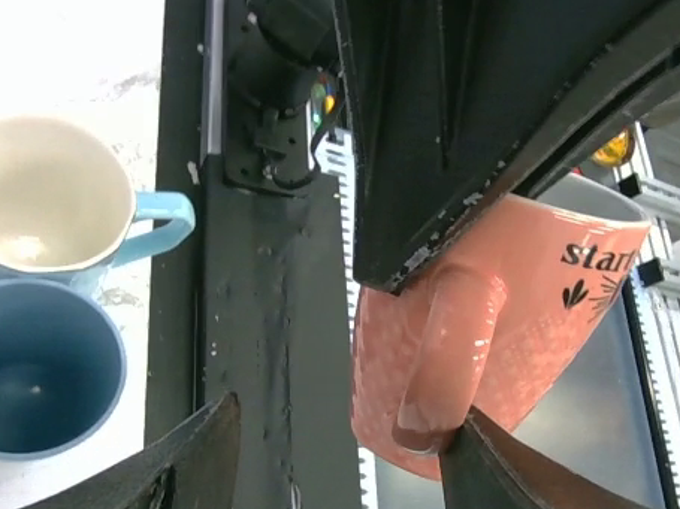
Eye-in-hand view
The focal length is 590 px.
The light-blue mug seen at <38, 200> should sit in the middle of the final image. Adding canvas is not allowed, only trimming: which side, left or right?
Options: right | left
right
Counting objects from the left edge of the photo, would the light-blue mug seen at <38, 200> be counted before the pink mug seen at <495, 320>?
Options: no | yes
yes
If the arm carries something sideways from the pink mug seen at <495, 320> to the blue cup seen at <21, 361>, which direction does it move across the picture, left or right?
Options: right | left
left
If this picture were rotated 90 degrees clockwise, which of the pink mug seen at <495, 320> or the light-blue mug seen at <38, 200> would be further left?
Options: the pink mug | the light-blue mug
the pink mug
